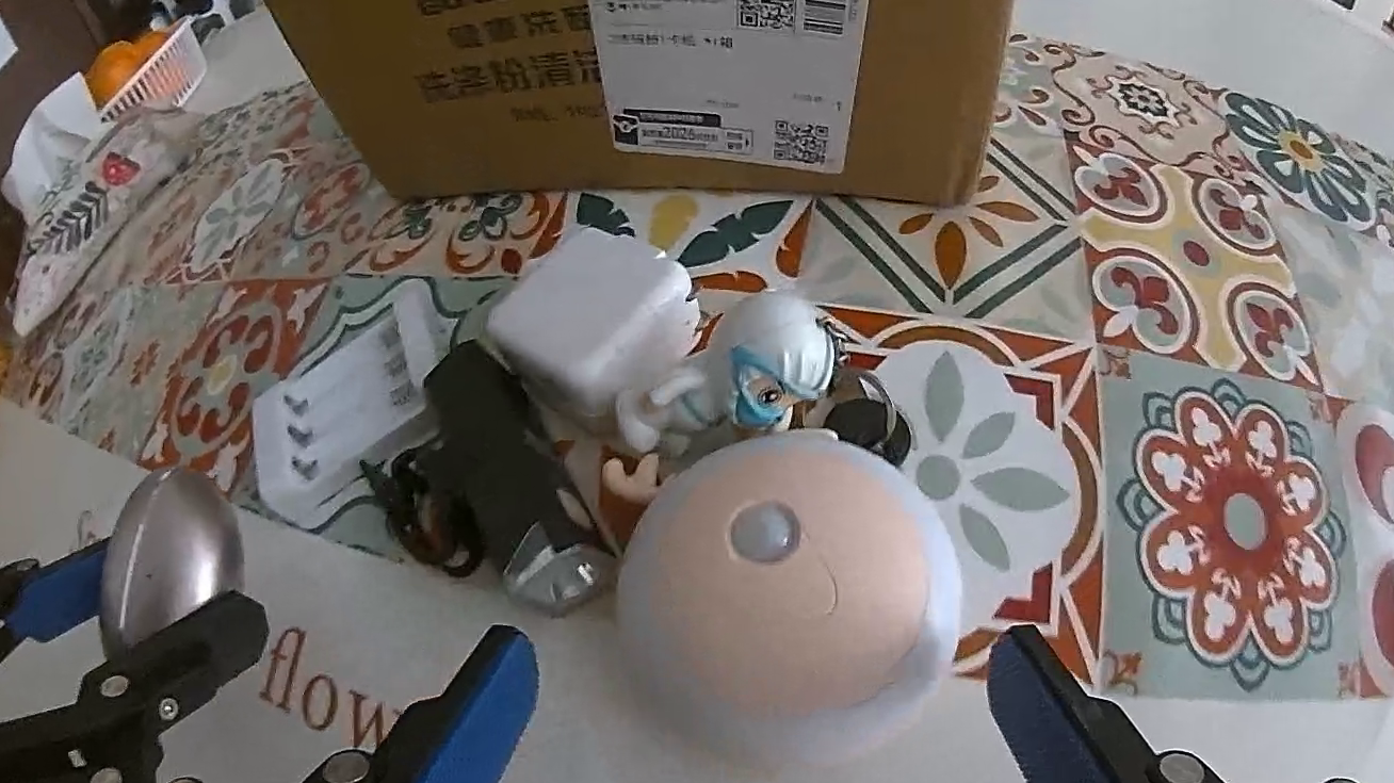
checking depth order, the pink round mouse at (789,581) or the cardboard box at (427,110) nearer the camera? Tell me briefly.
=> It's the pink round mouse.
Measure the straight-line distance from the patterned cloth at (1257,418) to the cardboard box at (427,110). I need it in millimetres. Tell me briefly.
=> Roughly 289 mm.
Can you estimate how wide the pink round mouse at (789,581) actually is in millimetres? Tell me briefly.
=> Somewhere near 67 mm.
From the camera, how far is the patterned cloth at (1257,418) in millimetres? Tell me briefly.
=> The camera is 158 mm from the patterned cloth at (1257,418).
